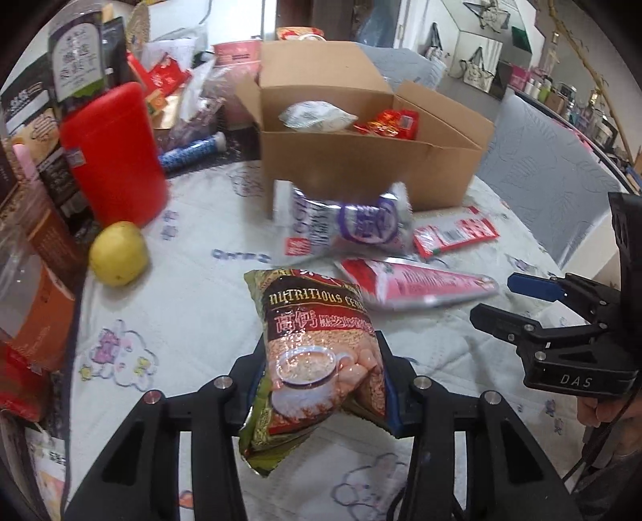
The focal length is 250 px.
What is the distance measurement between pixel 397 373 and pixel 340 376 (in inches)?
1.00

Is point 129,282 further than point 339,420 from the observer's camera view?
Yes

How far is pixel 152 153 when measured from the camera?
0.622 ft

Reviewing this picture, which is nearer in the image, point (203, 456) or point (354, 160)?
point (203, 456)

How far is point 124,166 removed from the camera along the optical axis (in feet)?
0.528

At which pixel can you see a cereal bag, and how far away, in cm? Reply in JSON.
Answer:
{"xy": [317, 345], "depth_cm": 7.7}

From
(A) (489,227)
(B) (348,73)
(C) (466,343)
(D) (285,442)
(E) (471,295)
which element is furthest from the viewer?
(B) (348,73)

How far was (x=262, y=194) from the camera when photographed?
248 mm

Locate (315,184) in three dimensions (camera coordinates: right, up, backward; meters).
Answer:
(-0.004, 0.073, -0.200)

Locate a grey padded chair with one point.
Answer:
[542,168]

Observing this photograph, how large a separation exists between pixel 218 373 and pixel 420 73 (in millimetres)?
743

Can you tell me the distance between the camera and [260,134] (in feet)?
0.523

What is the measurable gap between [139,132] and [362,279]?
24.5 cm

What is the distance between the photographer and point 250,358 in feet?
0.285

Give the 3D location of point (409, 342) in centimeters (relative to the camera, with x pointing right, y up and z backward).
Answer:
(6.3, -5.0, -16.0)

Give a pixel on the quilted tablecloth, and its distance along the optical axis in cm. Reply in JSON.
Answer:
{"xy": [193, 321], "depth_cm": 16.0}

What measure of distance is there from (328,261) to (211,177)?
0.622 feet

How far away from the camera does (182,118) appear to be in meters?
0.278

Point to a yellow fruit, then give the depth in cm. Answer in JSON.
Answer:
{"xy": [116, 253], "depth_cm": 14.4}

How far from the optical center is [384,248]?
0.653ft

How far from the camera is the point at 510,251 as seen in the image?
0.232 m

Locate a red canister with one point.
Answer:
[112, 152]
